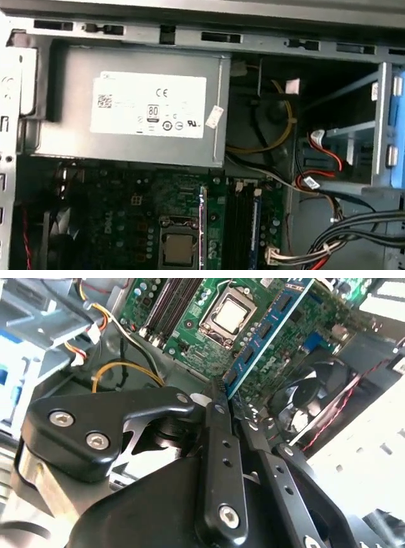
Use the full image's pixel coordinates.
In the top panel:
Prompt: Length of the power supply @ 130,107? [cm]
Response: 12.2cm, roughly.

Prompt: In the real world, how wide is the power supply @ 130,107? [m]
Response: That'd be about 0.078m.

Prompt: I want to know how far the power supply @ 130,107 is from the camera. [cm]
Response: Its depth is about 21.2cm.

